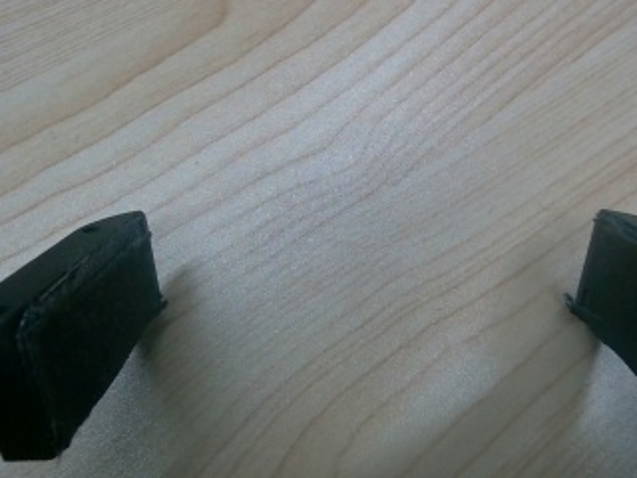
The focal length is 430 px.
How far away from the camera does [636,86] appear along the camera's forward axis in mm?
134

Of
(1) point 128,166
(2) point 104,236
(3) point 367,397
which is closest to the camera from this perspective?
(2) point 104,236

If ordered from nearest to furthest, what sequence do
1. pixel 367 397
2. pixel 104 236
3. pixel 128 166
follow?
pixel 104 236 < pixel 367 397 < pixel 128 166

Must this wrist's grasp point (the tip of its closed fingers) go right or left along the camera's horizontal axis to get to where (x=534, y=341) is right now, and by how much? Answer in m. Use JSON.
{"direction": "right", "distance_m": 0.039}

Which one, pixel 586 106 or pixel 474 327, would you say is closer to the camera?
pixel 474 327

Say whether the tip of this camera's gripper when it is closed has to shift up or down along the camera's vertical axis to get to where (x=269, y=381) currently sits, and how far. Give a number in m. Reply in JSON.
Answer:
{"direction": "down", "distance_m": 0.027}

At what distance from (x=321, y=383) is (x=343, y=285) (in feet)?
0.080

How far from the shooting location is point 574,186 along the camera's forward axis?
0.122 m

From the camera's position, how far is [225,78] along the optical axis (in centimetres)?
13.7

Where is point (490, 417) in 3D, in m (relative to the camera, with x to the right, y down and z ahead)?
(0.040, 0.042, 0.099)

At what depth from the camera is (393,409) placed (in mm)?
100

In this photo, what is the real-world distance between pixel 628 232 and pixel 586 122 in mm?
69

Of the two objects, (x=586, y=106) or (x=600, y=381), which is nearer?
(x=600, y=381)

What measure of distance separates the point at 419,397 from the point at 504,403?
2.0cm

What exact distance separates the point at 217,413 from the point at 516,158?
107mm

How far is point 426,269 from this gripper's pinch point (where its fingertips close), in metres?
0.014

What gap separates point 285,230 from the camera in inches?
4.61

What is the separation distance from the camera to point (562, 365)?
10.3 centimetres

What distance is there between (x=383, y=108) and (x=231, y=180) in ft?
0.168

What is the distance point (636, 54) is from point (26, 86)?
0.196m

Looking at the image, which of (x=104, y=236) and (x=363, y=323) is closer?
(x=104, y=236)

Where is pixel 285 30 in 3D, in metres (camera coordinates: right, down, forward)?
(-0.011, -0.069, 0.143)

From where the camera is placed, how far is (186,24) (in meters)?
0.144

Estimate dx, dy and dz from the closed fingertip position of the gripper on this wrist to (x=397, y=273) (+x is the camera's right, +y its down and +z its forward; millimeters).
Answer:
(6, 3, 0)

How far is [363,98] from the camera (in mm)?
134

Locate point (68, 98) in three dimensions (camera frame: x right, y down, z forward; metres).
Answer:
(-0.076, -0.043, 0.134)

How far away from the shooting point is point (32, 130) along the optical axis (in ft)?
0.425
